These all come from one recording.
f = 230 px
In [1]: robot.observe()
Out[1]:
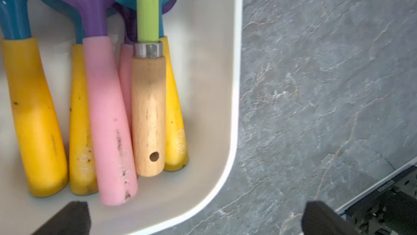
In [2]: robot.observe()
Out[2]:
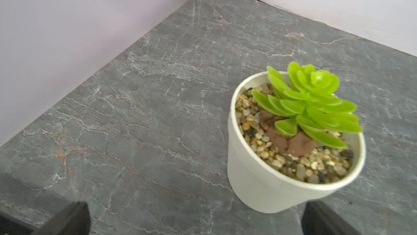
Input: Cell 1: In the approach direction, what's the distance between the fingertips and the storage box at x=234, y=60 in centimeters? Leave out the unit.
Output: 8.2
